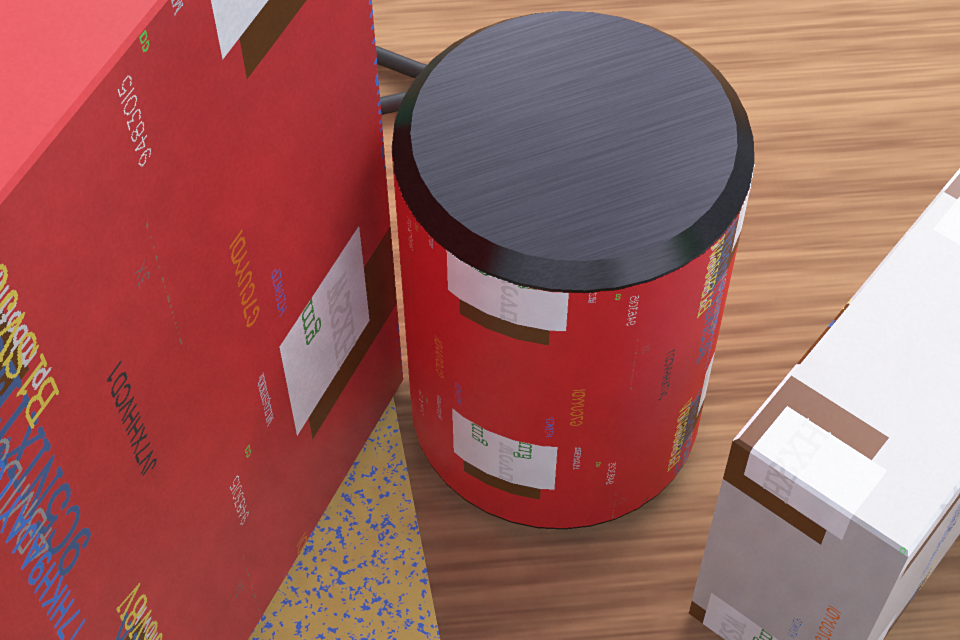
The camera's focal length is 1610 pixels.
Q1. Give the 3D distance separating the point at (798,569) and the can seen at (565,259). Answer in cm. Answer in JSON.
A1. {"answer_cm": 8.4}

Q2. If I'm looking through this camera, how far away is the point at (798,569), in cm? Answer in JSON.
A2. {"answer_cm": 33.2}

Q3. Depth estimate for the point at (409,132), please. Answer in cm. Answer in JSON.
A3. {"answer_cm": 32.5}

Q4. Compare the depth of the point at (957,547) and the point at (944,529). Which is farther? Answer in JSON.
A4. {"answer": "point at (957,547)"}

